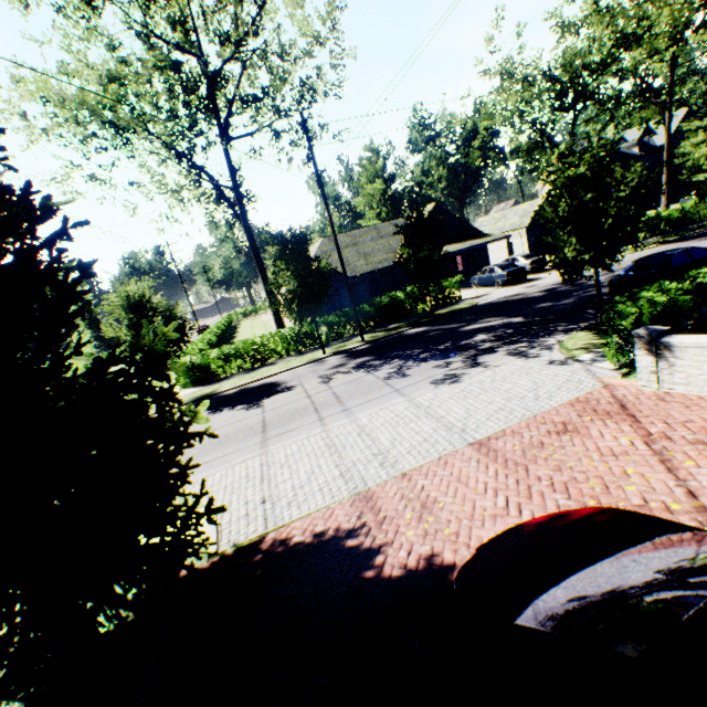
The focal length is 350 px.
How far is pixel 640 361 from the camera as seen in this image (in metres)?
7.54

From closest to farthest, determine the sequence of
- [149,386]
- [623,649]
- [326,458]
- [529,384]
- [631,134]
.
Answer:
[623,649]
[149,386]
[326,458]
[529,384]
[631,134]

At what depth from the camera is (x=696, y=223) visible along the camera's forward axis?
96.6 feet

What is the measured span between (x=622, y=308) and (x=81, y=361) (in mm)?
11294

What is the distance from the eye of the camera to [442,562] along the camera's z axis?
457 centimetres

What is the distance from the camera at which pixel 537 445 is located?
6.75m

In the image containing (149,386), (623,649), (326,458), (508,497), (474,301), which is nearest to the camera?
(623,649)

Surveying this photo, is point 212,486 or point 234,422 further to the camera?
point 234,422

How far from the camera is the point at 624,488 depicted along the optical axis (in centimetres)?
486

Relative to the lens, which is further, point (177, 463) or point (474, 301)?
point (474, 301)

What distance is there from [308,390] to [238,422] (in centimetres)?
301

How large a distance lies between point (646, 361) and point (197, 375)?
20052mm

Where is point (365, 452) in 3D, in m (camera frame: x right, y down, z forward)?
(0.28, 2.38, 8.49)

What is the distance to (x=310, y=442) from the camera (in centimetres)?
983

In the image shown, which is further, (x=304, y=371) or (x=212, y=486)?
(x=304, y=371)

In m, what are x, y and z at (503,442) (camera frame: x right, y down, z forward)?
(3.10, 1.84, 7.32)

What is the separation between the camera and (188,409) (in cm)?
546

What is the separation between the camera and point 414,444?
8.26 metres

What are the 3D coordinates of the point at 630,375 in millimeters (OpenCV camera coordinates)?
(6764, 527, 8641)

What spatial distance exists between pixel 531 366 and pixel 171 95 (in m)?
22.9

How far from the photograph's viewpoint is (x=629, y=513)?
312 centimetres

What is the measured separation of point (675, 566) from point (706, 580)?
27cm

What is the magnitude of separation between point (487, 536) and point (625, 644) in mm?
3345
